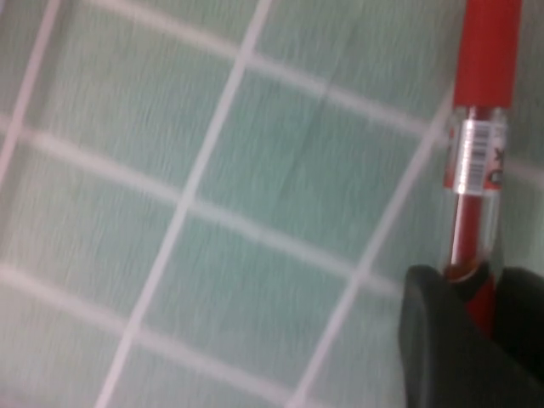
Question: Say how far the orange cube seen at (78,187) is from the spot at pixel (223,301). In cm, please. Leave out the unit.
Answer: Not in this picture.

